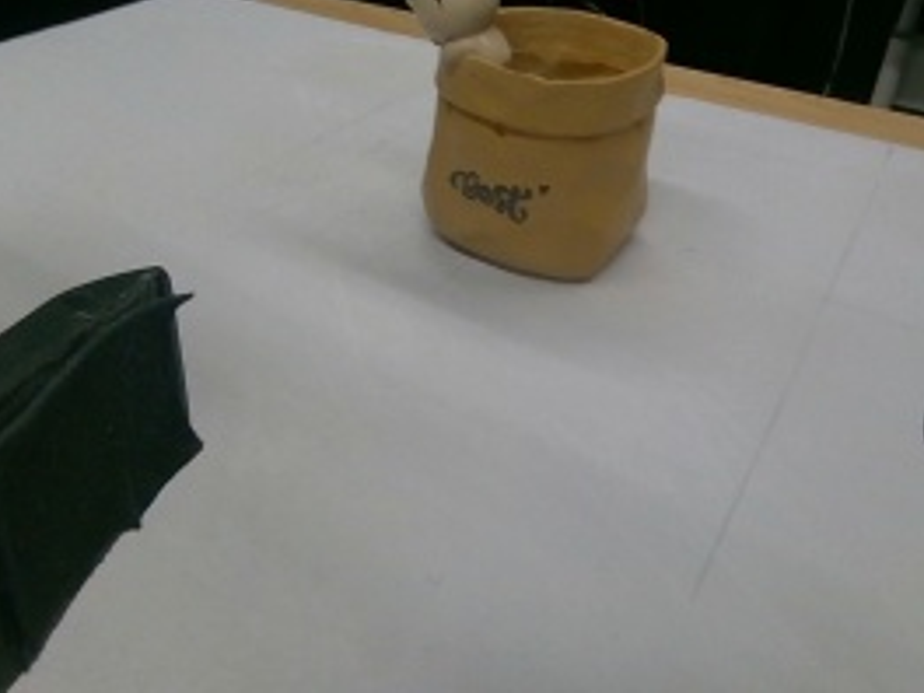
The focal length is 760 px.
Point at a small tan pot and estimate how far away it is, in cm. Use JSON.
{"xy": [537, 159], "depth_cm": 24.6}
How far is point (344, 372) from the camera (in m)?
0.236
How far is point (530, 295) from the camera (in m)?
0.270
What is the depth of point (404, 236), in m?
0.300
